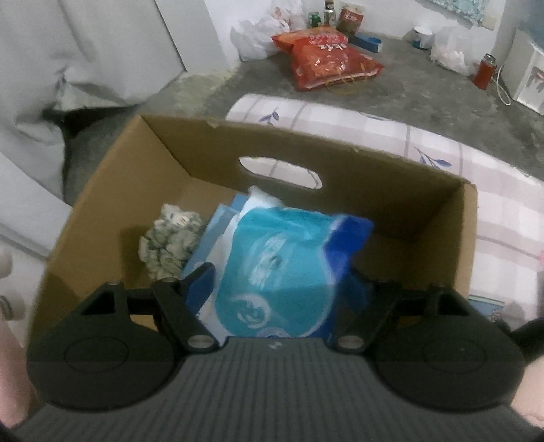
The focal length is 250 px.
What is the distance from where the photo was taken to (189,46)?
38.66 inches

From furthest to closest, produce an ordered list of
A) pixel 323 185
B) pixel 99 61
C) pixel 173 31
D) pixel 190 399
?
pixel 173 31 > pixel 99 61 > pixel 323 185 > pixel 190 399

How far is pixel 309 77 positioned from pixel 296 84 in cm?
7.9

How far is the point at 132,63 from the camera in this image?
882 millimetres

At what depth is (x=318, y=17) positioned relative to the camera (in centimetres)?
101.6

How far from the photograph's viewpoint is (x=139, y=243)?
232 mm

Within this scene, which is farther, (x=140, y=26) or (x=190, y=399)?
(x=140, y=26)

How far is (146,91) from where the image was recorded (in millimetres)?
1043

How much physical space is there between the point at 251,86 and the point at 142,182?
91.5cm

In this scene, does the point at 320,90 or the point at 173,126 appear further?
the point at 320,90

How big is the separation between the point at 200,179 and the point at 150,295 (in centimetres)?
22.1

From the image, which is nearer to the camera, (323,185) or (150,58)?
(323,185)

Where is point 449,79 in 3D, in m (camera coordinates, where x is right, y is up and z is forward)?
(0.825, 0.619, 0.875)

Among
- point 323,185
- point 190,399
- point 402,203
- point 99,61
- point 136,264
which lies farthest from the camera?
point 99,61

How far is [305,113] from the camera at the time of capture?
308 millimetres

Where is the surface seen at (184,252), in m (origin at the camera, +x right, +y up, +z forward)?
(-0.083, -0.038, 0.219)

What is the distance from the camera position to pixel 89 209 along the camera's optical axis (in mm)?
175

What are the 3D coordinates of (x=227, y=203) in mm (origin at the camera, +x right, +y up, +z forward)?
(-52, 8, 275)

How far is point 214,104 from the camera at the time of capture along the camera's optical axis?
0.97m

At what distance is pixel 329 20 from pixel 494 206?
4.281 feet

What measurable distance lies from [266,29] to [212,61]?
299 millimetres

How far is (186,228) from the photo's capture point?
0.742ft

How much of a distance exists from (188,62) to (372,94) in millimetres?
899
